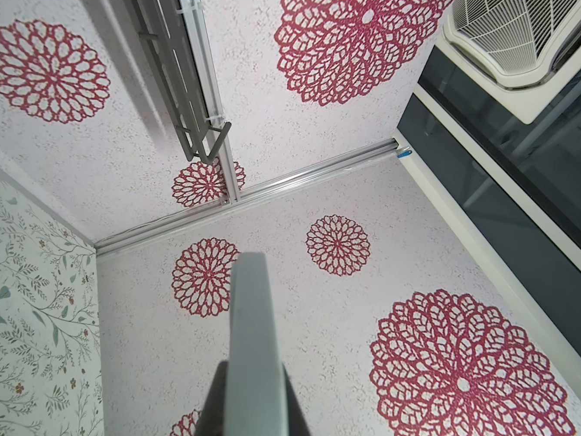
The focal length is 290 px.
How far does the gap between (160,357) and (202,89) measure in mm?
593

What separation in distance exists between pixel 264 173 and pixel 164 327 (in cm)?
47.6

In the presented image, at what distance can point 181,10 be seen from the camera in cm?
39.7

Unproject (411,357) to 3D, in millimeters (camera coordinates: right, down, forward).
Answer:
(267, 295, 715)

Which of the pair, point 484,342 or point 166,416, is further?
point 484,342

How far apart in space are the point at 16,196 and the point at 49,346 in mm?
270

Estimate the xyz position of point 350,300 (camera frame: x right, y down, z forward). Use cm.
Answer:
(14.3, 19.4, 76.8)

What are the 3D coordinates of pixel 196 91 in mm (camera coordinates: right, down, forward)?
(-173, -215, 502)

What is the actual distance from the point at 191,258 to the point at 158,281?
10.5 cm

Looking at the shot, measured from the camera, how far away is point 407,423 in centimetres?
65.8

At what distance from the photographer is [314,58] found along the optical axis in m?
0.604

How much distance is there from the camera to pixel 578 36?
1.502 metres

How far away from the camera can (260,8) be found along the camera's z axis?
0.477 meters

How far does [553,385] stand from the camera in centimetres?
70.5

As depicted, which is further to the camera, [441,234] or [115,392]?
[441,234]

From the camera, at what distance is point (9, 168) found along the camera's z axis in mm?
491

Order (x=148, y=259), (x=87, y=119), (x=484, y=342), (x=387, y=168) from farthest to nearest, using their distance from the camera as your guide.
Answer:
1. (x=387, y=168)
2. (x=148, y=259)
3. (x=484, y=342)
4. (x=87, y=119)

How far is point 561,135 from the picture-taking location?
6.256 feet

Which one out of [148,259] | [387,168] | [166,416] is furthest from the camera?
[387,168]

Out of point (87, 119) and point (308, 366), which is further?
point (308, 366)

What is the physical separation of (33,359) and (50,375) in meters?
0.048

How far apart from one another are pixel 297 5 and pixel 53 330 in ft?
2.301

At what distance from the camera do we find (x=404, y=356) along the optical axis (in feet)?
2.346
